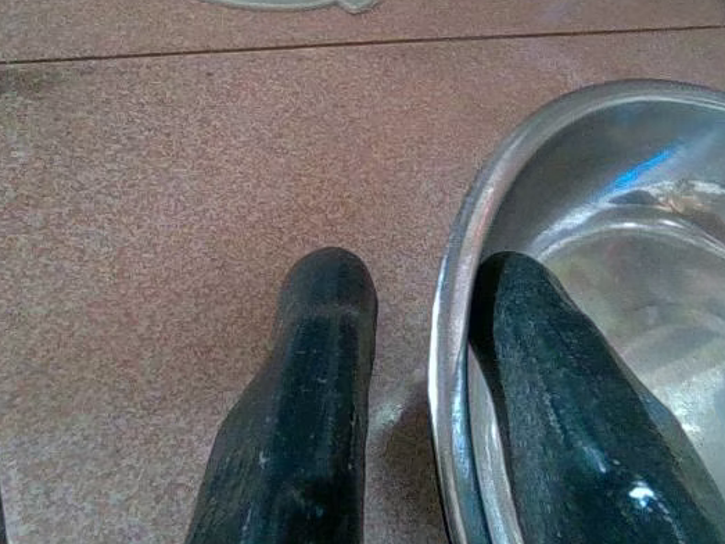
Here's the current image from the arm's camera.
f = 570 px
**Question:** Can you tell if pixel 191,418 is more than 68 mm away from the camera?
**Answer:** yes

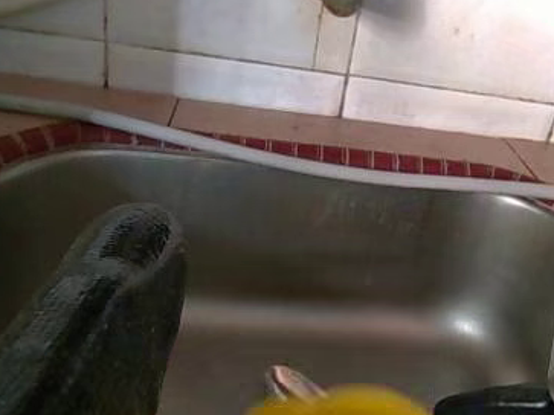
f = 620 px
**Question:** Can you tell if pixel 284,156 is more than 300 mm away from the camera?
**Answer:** yes

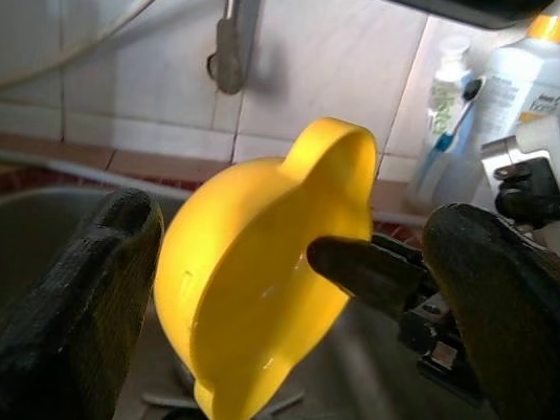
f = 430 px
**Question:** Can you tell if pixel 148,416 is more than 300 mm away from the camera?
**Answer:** yes

